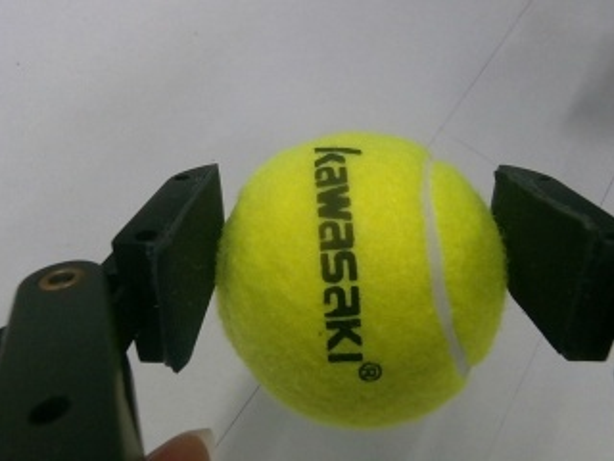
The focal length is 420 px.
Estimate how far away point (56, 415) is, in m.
0.05
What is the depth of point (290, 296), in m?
0.06
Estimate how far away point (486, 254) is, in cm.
7.3
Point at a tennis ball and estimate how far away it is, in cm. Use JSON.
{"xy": [361, 260], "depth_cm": 6.3}
